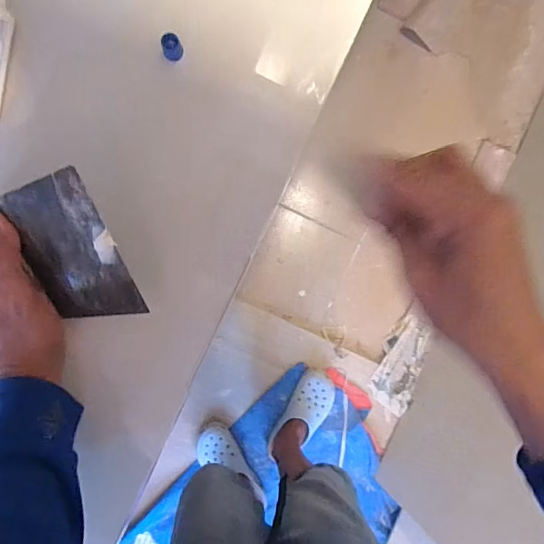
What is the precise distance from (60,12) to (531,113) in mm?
1372

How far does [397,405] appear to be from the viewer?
1267 millimetres

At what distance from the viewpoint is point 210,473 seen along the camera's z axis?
2.716ft

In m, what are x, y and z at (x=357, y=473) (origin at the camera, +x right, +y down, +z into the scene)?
(0.243, 0.575, 1.237)

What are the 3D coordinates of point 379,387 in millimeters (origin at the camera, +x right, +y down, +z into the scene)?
(314, 339, 1269)

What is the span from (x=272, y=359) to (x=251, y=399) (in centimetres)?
13.4

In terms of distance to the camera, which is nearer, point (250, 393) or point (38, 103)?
point (38, 103)

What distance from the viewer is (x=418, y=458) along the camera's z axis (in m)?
1.220

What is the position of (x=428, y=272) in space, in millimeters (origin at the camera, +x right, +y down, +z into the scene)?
(93, 0, 257)

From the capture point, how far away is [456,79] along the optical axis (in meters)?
1.297

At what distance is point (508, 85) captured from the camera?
4.322ft

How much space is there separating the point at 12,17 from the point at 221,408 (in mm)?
1089

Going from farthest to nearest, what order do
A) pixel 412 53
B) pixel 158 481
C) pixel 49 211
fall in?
pixel 412 53 > pixel 158 481 > pixel 49 211

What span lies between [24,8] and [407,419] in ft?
4.107

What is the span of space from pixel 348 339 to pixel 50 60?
3.556 ft

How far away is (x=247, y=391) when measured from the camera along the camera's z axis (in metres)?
1.272

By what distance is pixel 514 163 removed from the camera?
50.23 inches

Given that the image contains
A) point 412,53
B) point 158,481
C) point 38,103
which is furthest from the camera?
point 412,53

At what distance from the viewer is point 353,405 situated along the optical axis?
124.8cm

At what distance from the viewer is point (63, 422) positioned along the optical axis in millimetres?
335

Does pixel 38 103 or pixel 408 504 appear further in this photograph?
pixel 408 504

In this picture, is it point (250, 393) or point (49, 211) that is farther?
point (250, 393)

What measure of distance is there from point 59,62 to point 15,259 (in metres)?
0.189
